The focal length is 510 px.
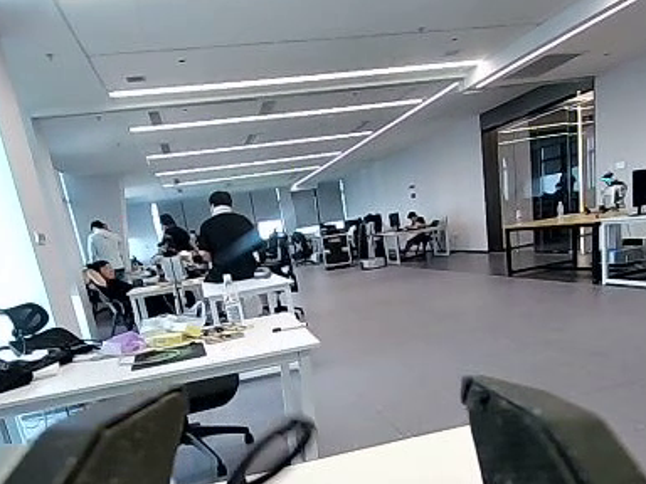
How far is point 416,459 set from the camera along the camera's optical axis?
26.34 inches

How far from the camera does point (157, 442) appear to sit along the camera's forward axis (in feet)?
0.276

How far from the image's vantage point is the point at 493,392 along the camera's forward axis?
83 mm

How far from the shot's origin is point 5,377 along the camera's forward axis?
1.408 metres

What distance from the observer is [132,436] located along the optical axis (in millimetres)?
76

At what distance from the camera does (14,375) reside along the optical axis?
4.674ft

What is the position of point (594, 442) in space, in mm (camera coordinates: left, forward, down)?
(-36, 63, 26)

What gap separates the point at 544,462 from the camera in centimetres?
6.4

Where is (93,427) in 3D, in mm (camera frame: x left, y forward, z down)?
(33, 71, 27)

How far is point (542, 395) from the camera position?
0.253 feet

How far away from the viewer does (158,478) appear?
0.083 metres
